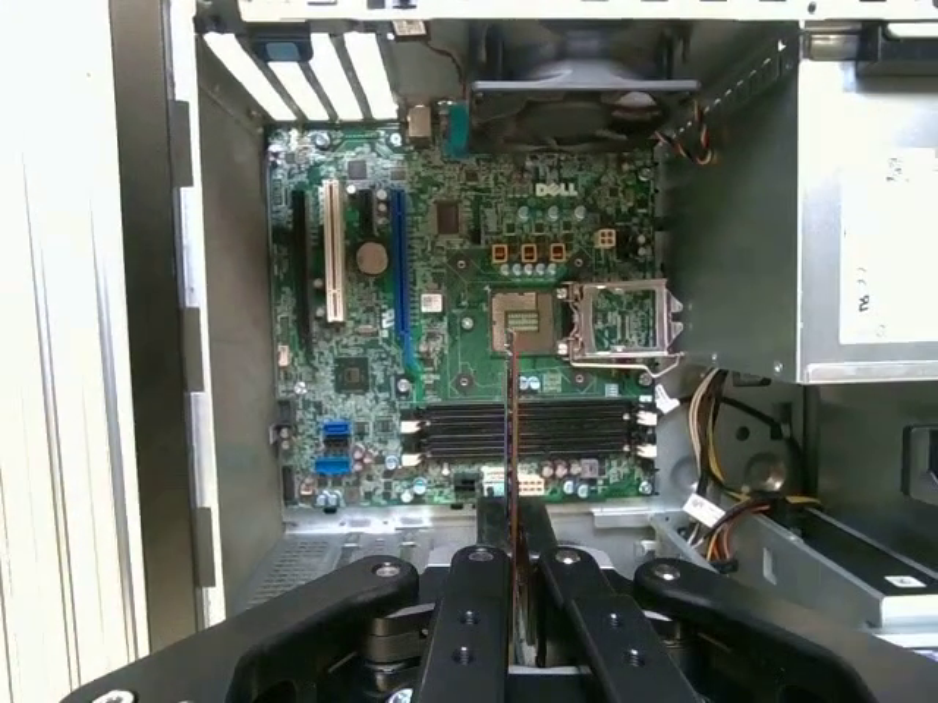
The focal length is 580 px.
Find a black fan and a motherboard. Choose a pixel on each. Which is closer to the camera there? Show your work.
Black fan: at (564, 94), depth: about 23.8 cm
Motherboard: at (415, 255), depth: about 36.8 cm
Depths: 23.8 < 36.8
Closer: black fan
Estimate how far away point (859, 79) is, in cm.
22.7
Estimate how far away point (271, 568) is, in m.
0.330
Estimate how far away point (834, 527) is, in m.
0.322
